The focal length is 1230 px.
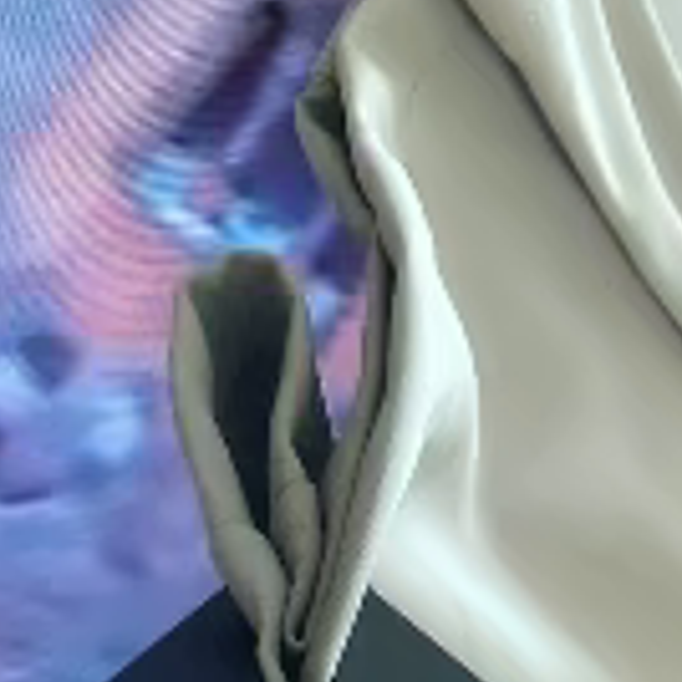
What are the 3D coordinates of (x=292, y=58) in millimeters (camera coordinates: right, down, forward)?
(-9, -54, 236)

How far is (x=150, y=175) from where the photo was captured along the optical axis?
0.712ft

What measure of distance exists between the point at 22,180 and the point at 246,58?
52 mm

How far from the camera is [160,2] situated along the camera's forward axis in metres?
0.219

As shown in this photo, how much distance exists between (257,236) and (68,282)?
40mm

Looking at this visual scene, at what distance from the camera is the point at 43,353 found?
20.4cm

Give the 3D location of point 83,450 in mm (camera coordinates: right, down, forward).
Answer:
(-44, 19, 209)

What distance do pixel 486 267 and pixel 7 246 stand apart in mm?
112

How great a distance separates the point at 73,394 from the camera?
20.8 cm

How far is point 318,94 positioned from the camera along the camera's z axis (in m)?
0.238

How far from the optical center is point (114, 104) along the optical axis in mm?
213

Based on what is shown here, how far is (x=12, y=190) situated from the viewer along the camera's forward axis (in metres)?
0.201

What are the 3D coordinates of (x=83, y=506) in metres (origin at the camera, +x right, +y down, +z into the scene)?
(-0.044, 0.029, 0.209)

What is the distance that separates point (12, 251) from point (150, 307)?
2.7 cm

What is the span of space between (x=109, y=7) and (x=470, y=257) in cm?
9.7

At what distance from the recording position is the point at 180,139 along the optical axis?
0.221 m

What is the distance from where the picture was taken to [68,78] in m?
0.208
